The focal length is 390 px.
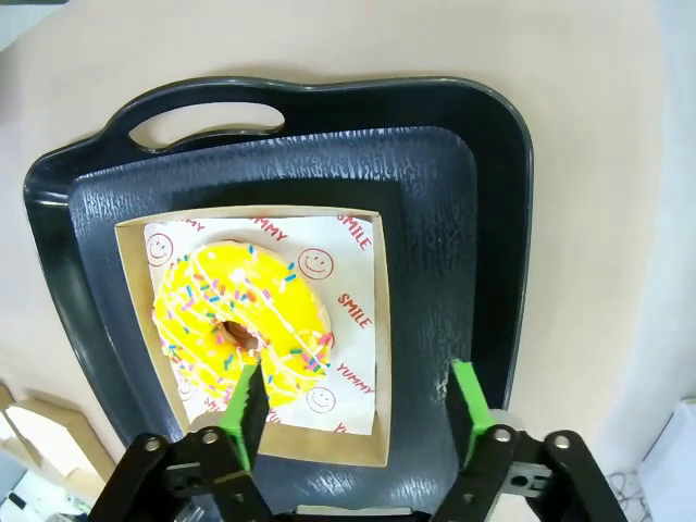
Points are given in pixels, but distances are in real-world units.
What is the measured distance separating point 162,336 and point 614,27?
269 millimetres

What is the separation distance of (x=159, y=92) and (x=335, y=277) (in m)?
0.114

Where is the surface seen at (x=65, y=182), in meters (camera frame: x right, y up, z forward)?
(-0.182, 0.055, 0.199)

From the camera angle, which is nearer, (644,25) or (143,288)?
(644,25)

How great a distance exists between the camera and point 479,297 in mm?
187

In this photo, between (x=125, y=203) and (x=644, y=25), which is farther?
(x=125, y=203)

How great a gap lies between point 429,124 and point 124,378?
0.901ft

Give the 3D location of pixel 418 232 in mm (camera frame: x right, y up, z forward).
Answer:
(30, 17, 182)

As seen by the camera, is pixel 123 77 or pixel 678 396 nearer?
pixel 123 77

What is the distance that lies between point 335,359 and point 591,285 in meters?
0.139

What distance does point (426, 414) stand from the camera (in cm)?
22.6

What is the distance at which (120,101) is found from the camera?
0.585 ft

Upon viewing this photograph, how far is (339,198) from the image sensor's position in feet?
0.597

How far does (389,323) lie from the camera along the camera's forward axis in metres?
0.204

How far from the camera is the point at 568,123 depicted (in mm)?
150

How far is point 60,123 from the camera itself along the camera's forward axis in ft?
0.619

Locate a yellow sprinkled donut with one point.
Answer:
(239,325)

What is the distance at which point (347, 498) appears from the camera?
0.277 metres
